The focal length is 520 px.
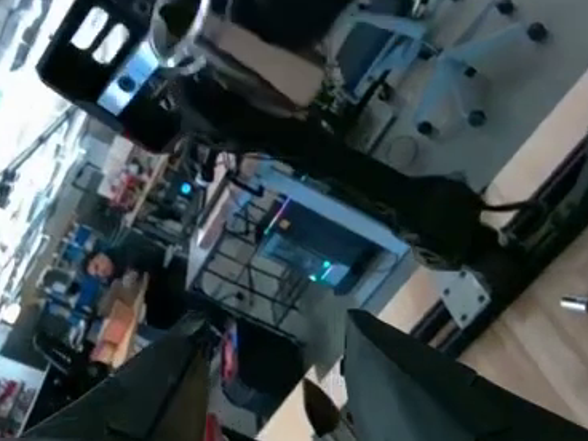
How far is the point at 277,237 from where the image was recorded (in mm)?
2495

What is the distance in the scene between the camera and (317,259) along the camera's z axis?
2.57m

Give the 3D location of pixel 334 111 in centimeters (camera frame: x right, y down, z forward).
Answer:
(24.6, -69.2, 337.4)

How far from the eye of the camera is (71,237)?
14.596 ft

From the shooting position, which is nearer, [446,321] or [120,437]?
[120,437]

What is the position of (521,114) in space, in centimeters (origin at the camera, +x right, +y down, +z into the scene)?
(87.5, -41.0, 213.6)

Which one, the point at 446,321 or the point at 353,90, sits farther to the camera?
the point at 353,90

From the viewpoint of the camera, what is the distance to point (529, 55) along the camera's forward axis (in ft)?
7.43

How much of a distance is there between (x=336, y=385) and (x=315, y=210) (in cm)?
150.7

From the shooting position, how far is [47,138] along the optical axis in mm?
4747

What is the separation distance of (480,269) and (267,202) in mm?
1910

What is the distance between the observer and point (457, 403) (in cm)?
6.8

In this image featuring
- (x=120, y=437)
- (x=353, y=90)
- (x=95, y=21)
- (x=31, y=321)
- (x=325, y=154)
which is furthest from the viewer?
(x=31, y=321)

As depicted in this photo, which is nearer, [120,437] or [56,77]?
[120,437]

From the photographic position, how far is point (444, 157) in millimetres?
2467

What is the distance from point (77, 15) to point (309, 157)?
354 millimetres

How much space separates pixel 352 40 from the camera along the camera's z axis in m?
2.49

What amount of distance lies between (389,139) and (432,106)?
14.74 inches

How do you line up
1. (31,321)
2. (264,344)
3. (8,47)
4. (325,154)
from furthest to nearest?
(8,47) → (31,321) → (264,344) → (325,154)

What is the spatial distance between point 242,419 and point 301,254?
1297mm

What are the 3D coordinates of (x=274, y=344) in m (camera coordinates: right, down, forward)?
(-0.114, 0.670, 2.781)

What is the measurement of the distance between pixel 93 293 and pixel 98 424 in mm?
4364

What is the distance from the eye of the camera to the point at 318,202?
2.27 m
